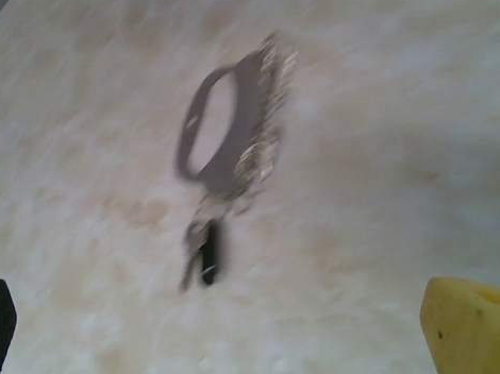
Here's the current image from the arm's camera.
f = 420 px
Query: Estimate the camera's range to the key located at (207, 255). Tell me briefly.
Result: Somewhere near 0.310 m.
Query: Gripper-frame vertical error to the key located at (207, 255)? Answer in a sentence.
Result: Move 0.138 m down.
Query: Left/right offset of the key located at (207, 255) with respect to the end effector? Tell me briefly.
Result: 0.005 m left or so.
